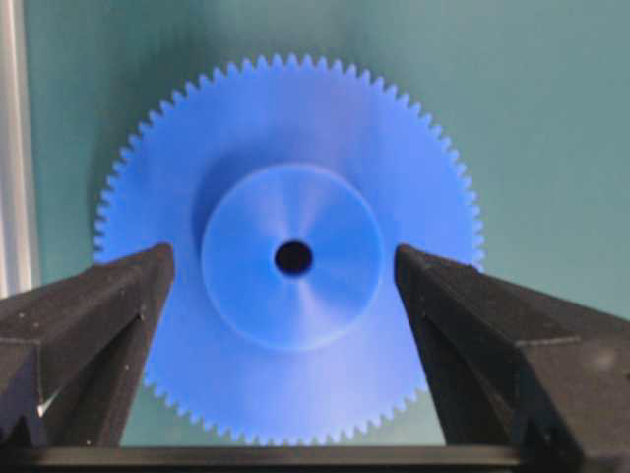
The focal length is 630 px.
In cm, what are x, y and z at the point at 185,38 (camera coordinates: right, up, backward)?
(-4.0, 6.6, -21.3)

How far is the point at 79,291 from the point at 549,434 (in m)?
0.087

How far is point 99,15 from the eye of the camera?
0.691 ft

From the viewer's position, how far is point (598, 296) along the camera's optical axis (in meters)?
0.216

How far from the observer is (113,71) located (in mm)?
211

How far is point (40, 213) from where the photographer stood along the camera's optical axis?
0.685 feet

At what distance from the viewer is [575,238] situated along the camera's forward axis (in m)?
0.217

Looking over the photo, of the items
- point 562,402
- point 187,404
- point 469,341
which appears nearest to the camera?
point 562,402

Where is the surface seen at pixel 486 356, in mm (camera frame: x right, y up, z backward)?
(30, -20, -102)

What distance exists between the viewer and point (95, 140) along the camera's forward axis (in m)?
0.211

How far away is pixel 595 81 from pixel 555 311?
14.7 centimetres

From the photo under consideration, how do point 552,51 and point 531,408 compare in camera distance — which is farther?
point 552,51

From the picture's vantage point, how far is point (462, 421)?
0.125m

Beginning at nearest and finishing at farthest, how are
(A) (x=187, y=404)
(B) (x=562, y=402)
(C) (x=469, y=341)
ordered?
(B) (x=562, y=402), (C) (x=469, y=341), (A) (x=187, y=404)

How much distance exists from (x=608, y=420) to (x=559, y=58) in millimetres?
174

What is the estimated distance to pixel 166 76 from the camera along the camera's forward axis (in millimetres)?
213

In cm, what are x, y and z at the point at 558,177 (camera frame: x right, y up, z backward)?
(8.9, 1.9, -21.8)

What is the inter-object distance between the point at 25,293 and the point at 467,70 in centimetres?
16.4

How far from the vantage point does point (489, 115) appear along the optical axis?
21.9 cm

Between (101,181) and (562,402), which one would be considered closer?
(562,402)

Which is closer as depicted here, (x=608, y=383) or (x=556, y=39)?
(x=608, y=383)

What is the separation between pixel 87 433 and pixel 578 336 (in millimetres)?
93

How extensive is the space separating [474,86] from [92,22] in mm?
133
